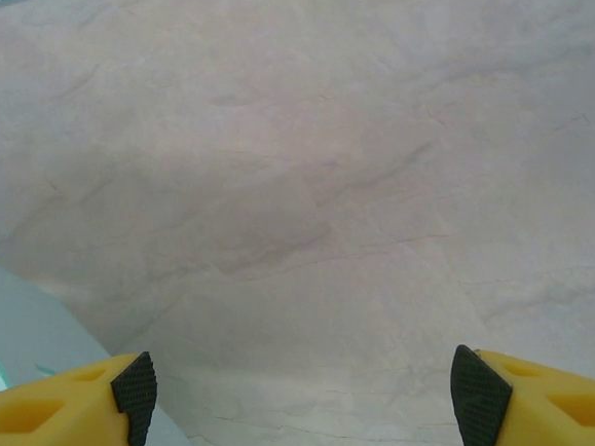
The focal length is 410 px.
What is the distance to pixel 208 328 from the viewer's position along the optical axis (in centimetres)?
30.4

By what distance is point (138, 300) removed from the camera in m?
0.328

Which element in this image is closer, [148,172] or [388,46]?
[388,46]

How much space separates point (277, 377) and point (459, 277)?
0.140m

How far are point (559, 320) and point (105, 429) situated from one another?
0.846ft

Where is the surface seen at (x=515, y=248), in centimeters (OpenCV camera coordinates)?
(14.1, 1.6, 26.0)

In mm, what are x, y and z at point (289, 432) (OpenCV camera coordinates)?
(-5, 139, 267)

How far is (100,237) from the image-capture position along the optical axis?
35.8 cm

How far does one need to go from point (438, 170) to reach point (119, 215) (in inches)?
10.66

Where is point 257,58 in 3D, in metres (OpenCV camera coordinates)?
(-0.036, -0.150, 0.366)

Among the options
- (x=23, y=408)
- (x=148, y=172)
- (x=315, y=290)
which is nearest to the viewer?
(x=23, y=408)

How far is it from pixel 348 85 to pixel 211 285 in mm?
195

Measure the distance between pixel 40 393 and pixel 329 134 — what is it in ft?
0.918

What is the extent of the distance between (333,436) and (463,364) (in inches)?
8.00

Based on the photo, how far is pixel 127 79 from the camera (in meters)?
0.405

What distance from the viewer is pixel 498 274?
0.849 ft

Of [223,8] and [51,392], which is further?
[223,8]

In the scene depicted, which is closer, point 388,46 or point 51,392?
point 51,392

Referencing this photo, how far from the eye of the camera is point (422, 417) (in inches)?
9.75

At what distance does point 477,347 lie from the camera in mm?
250

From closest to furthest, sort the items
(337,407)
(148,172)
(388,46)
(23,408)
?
(23,408) < (337,407) < (388,46) < (148,172)

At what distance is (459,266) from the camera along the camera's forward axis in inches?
10.50

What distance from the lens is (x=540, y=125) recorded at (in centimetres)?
27.8
